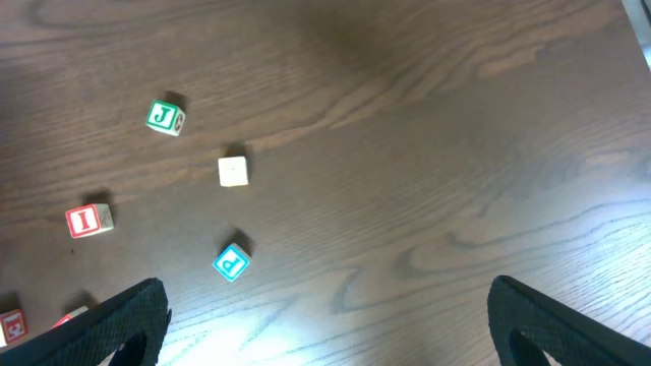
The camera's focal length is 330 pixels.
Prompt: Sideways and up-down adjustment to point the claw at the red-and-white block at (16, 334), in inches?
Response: left 12.9 and down 8.8

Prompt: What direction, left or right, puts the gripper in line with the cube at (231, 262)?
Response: left

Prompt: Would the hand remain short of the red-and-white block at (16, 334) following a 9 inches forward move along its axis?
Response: No

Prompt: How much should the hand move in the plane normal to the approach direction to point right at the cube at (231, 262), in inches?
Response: left 4.1 and down 6.5

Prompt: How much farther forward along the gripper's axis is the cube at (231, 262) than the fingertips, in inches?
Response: 8.9

